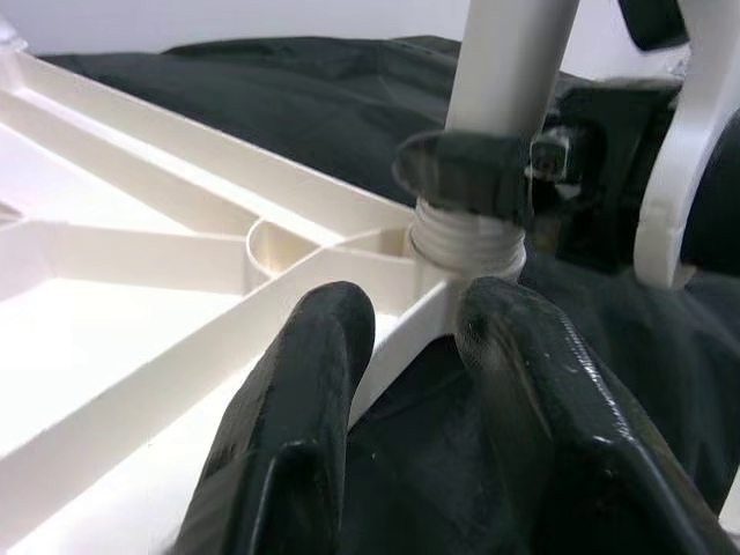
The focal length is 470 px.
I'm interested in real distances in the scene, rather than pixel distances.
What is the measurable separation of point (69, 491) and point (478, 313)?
0.128 m

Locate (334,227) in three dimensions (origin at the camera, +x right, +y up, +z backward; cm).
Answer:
(-1.9, 2.5, -23.2)

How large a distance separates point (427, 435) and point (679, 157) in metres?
0.109

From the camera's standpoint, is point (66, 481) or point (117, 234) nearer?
point (66, 481)

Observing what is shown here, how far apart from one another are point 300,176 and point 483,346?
17.4 centimetres

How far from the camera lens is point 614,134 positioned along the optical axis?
0.129 m

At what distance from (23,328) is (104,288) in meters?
0.036

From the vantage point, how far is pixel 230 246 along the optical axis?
0.216m

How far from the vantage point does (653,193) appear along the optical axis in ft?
0.393

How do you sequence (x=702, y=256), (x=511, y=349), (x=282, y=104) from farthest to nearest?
(x=282, y=104)
(x=702, y=256)
(x=511, y=349)

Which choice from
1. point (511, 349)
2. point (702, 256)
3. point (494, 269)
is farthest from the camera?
point (494, 269)

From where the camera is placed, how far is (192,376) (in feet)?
0.532

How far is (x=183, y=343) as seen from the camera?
0.159 m

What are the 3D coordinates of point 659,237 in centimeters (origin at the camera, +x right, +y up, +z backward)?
(7.4, 1.0, -12.2)

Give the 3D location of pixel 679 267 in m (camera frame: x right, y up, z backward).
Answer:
(0.083, 0.003, -0.127)

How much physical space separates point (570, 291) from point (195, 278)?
0.177 m

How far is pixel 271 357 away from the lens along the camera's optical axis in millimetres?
70

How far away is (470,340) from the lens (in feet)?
0.288

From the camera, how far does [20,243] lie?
0.629ft

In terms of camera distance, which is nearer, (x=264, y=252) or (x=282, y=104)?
(x=264, y=252)

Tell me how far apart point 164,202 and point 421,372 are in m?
0.174

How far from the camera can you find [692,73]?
0.110 meters
